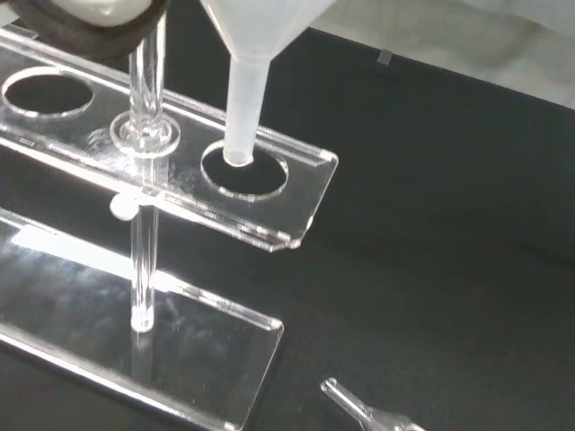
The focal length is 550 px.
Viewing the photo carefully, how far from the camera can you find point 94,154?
26.9 centimetres

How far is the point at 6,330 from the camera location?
0.393 m

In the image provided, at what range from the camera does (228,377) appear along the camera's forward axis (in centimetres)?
40.1

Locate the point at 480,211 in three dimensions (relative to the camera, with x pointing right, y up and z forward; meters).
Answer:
(0.204, 0.005, 0.593)

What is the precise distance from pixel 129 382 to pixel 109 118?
0.633ft

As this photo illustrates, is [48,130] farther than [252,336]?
No

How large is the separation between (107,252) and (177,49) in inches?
13.34

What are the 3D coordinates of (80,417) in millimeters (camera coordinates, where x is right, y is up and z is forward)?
(-137, -132, 363)

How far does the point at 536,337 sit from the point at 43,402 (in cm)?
39.9

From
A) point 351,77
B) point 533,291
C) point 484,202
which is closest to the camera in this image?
point 533,291

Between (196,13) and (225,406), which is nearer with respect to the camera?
(225,406)

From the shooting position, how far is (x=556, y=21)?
2.625ft

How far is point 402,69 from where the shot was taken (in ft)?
2.554

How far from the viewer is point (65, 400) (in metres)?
0.368

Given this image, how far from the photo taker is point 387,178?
602 mm

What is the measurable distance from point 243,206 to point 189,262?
0.716 ft

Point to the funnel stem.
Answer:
(243, 108)

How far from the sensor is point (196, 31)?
0.734 meters
